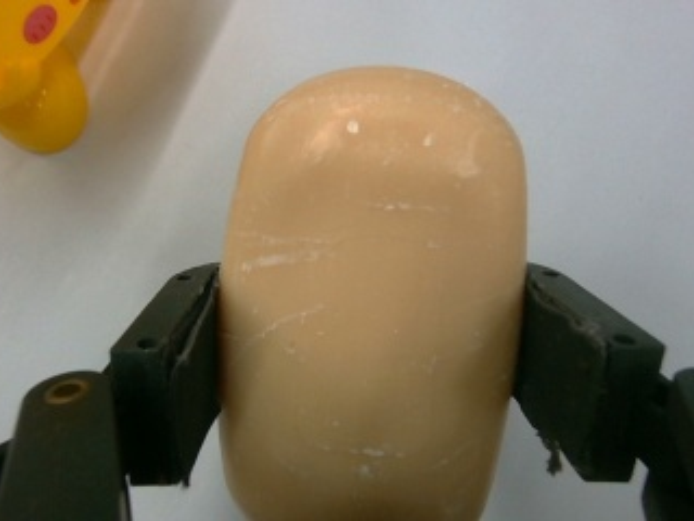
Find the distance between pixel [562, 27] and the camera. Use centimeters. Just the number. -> 14.6
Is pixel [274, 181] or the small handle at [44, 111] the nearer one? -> pixel [274, 181]
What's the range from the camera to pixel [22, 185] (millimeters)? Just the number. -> 140
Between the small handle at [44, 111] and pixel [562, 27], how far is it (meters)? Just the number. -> 0.155
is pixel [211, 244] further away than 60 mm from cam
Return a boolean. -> True
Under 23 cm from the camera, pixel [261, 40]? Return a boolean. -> True
